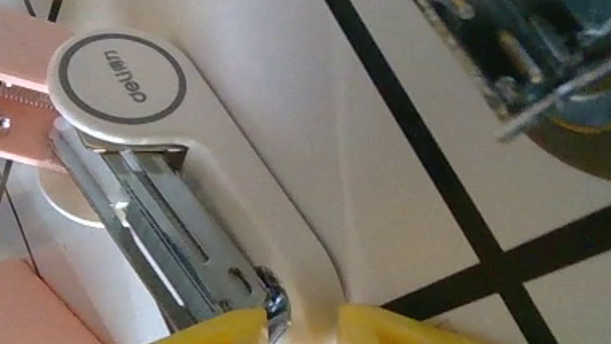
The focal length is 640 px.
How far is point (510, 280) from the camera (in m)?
0.073
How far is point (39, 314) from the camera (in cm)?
20.9
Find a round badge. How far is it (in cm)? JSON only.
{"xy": [118, 76], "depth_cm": 10.8}
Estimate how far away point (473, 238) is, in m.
0.076
